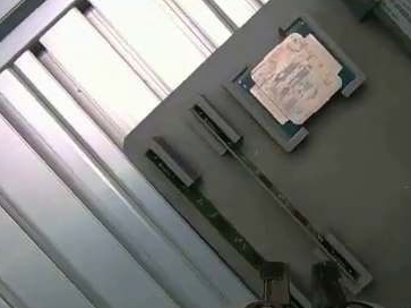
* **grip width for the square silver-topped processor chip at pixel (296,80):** 5cm
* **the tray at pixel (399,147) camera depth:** 27cm
